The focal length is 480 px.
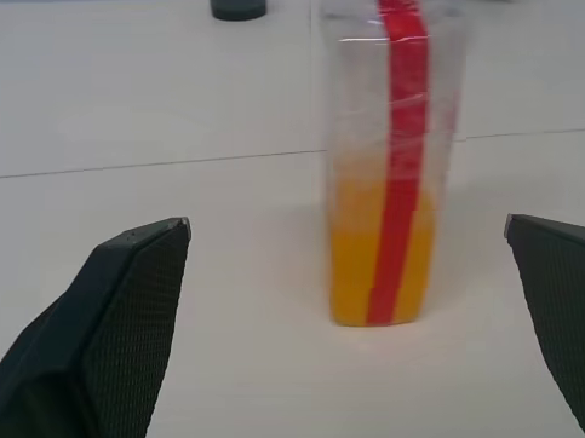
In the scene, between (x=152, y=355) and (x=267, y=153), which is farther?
(x=267, y=153)

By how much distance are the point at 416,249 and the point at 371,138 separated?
0.053m

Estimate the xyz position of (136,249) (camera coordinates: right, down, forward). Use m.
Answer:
(-0.025, 0.005, 0.078)

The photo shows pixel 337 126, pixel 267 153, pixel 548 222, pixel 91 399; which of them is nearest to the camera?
pixel 91 399

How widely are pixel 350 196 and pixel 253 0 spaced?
404 millimetres

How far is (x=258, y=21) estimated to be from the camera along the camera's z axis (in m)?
0.493

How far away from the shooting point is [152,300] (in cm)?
8.1

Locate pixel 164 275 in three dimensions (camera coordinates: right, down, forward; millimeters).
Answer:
(-23, 10, 88)

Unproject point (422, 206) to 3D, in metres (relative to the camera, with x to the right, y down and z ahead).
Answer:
(0.047, -0.005, 0.172)

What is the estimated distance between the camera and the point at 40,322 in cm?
6.6

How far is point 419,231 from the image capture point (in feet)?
0.586

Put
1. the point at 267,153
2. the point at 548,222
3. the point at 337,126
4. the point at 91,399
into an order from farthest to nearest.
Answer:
the point at 267,153
the point at 337,126
the point at 548,222
the point at 91,399

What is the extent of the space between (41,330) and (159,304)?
23 millimetres

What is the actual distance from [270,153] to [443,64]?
180 mm

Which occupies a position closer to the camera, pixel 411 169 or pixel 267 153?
pixel 411 169

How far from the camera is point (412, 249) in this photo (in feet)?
0.602

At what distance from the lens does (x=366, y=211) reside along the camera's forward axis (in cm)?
17.3

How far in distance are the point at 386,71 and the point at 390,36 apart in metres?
0.010

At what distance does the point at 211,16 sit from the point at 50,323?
508mm

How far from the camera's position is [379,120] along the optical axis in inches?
5.93

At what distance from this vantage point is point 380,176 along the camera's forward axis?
6.43 inches

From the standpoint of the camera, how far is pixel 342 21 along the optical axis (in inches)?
5.67

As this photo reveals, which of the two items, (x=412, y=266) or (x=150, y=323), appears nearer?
(x=150, y=323)
